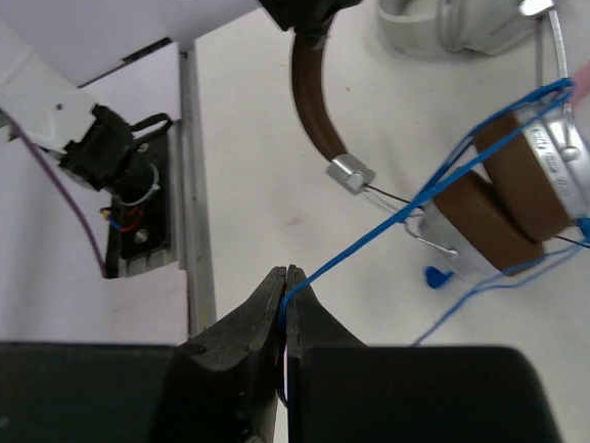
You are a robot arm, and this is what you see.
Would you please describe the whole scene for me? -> A black gripper reaches over a pale surface, with a blue cord running across the view. Headphones with brown padding and silver-coloured parts are on the right, and a pale object is partly visible near the top. On the left, a white and black piece of equipment stands on a dark base beside a metal rail.
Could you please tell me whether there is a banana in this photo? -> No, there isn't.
Which has the larger distance to the camera, the spot at (81, 355) or the spot at (122, 172)? -> spot at (122, 172)
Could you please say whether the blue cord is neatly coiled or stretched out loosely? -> Stretched out loosely.
Distance of the headphones at pixel (500, 211) from the lens (centimeters)? -> 23.0
